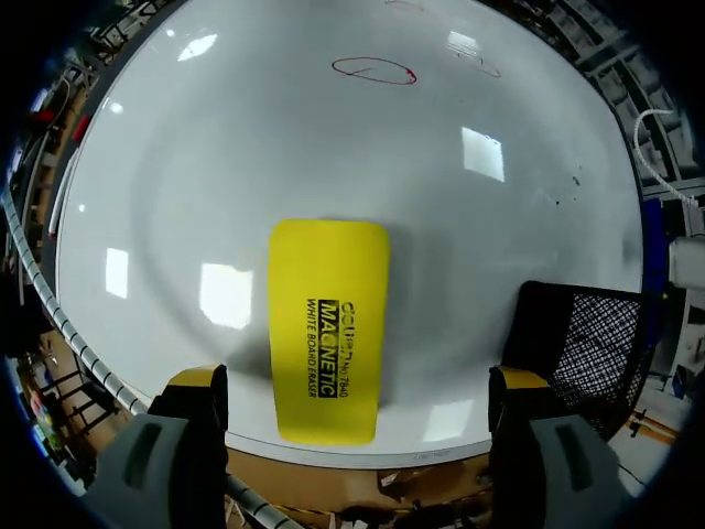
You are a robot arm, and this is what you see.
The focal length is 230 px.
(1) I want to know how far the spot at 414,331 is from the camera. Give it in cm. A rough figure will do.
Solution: About 12 cm.
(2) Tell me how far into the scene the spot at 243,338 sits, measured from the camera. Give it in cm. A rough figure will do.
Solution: About 11 cm.
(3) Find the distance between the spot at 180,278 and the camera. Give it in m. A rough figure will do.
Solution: About 0.11 m.
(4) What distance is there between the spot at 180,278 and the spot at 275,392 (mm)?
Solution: About 88 mm.
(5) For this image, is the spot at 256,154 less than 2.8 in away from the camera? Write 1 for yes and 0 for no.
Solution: 0
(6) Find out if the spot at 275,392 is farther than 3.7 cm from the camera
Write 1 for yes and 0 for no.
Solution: 1
